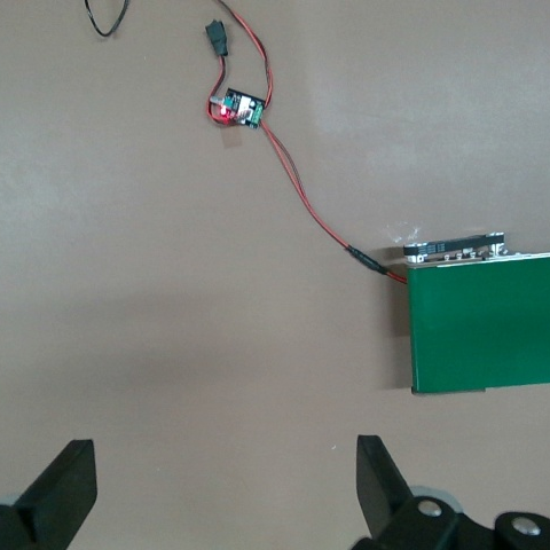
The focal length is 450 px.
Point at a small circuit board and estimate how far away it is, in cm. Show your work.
Location: (238, 108)
Endpoints: (211, 98), (261, 115)
Size in pixels = sqrt((261 - 211)^2 + (115 - 98)^2) = 53 px
Physical size: about 6.4 cm
Depth = focal length * physical size / size in pixels = 450 * 6.4 / 53 = 54.3 cm
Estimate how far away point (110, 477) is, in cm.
63.8
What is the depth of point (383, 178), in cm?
54.8
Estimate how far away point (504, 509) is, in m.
0.611
